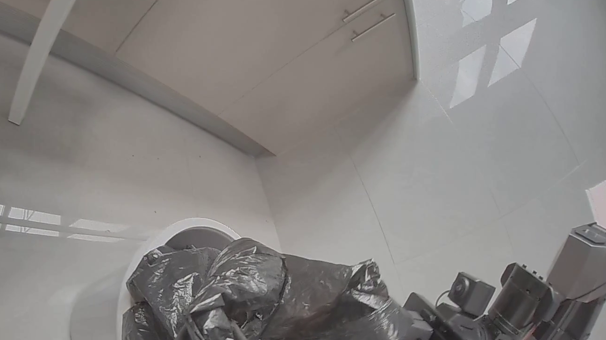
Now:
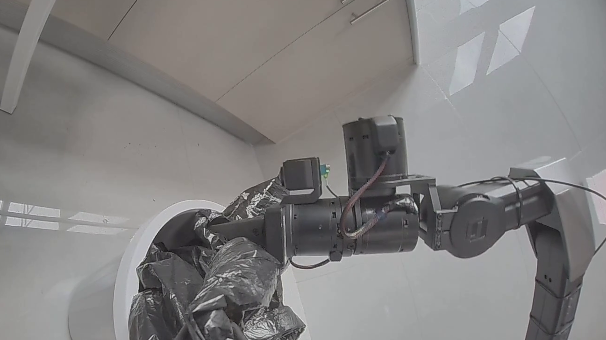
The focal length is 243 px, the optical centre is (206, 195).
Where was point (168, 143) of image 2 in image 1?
[171, 155]
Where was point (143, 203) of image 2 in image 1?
[145, 213]
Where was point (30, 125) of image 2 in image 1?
[37, 135]
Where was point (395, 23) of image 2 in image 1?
[396, 39]
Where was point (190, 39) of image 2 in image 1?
[194, 55]
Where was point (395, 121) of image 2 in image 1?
moved
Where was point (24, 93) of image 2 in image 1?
[31, 104]
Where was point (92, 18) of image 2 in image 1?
[99, 32]
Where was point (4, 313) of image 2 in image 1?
[8, 318]
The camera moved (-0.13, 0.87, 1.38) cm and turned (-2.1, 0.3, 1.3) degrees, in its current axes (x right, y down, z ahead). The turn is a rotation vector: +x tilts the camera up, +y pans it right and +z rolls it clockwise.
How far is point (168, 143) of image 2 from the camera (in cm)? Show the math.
In image 1: (171, 155)
Lens distortion: small
Corrected for the turn = (171, 155) rotated by (2.1, -0.3, -1.3) degrees = (168, 147)
Disparity in y = 147 − 143 = 4 px, too small to triangulate
Depth by eye ≈ 68.4 cm
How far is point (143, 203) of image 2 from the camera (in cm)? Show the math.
In image 1: (145, 213)
Lens distortion: small
Corrected for the turn = (145, 213) rotated by (2.1, -0.3, -1.3) degrees = (144, 205)
Disparity in y = 205 − 203 = 2 px, too small to triangulate
Depth by eye ≈ 53.1 cm
